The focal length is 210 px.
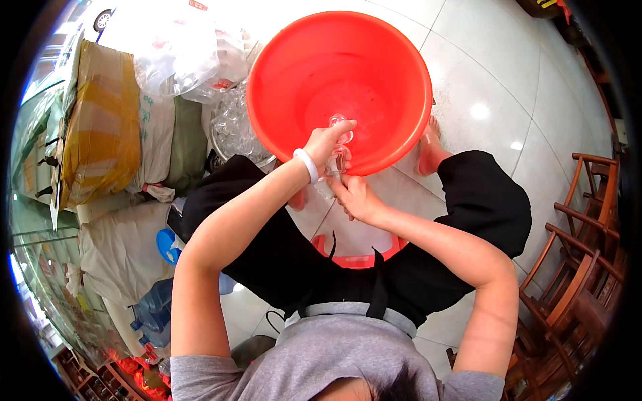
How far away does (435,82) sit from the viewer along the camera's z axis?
0.543m

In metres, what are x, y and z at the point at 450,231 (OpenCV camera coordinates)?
(0.183, 0.043, 0.243)

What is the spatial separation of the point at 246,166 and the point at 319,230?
36.9 centimetres

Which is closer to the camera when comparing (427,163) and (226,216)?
(226,216)

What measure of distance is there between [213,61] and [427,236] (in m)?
0.684

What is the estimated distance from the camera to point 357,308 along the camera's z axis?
316 millimetres

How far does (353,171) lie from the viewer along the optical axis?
1.183 ft

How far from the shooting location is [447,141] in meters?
0.592

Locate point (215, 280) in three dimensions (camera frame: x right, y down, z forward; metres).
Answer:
(-0.144, 0.110, 0.242)

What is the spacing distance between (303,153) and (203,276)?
221 mm

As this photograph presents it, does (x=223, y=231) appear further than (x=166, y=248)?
No

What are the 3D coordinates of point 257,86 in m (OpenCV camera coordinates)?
(-0.130, -0.240, 0.367)

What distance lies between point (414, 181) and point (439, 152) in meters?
0.171

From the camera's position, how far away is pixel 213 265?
0.233 m

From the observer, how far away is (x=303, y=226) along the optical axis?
2.495 ft

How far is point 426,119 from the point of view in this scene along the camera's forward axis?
319 millimetres

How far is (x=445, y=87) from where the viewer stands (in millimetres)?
541

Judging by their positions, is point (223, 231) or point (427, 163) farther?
point (427, 163)

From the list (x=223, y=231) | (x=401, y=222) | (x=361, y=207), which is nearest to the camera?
(x=223, y=231)

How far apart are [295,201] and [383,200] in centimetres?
30.7

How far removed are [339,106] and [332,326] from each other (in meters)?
0.604

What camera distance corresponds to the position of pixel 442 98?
551 mm

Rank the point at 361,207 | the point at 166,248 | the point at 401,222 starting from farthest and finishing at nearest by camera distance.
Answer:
the point at 166,248 → the point at 361,207 → the point at 401,222
